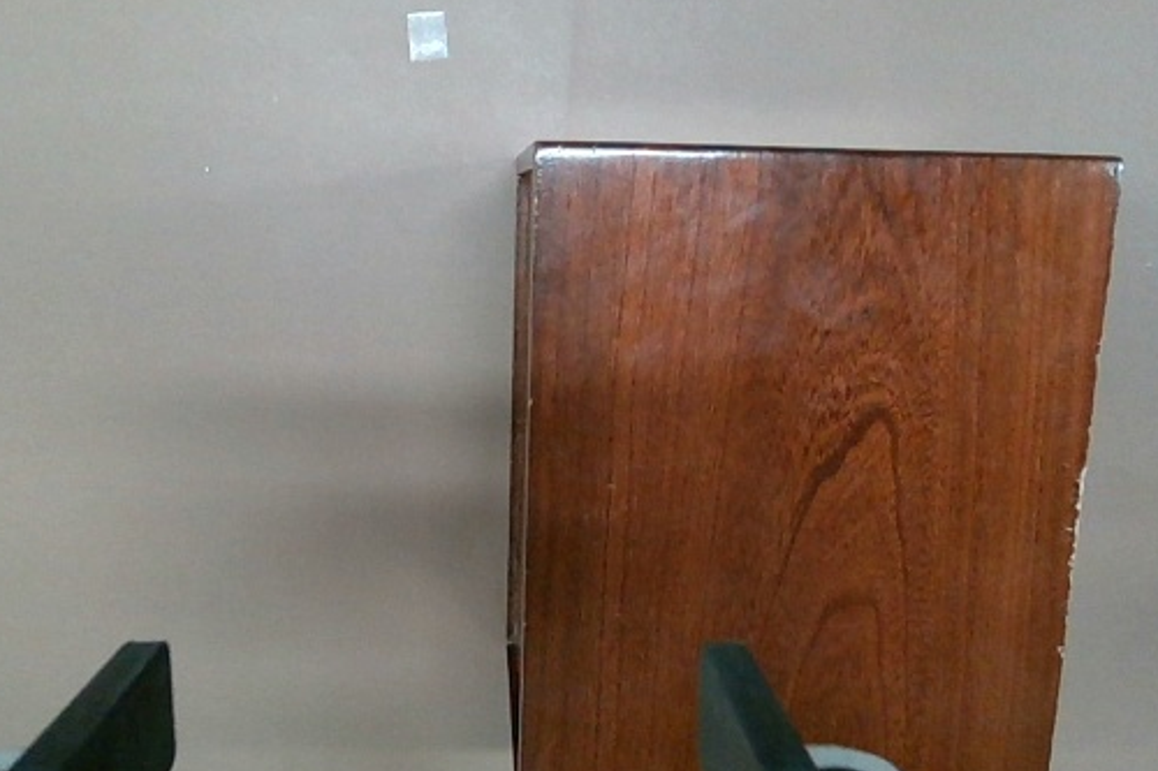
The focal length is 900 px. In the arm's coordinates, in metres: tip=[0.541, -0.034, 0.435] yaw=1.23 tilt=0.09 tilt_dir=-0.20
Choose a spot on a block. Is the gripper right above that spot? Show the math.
Block: at (802, 369)
Spot straight below the gripper: (470, 307)
Offset right in the image ≈ 0.150 m
Offset up in the image ≈ 0.000 m
Image right, in the arm's axes = (cos(yaw), sin(yaw)) = (cos(1.23), sin(1.23)) = (0.334, 0.942)
Image up, in the arm's axes = (-sin(yaw), cos(yaw)) = (-0.942, 0.334)
Move = offset right × image right + offset up × image up = 0.150 × (0.334, 0.942) + 0.000 × (-0.942, 0.334) = (0.050, 0.141) m
New position = tip + move = (0.541, -0.034) + (0.050, 0.141) = (0.591, 0.107) m
Length of the move = √(0.050² + 0.141²) = 0.150 m
Lined up (within 0.02 m)? 0.150 ≥ 0.02, so no
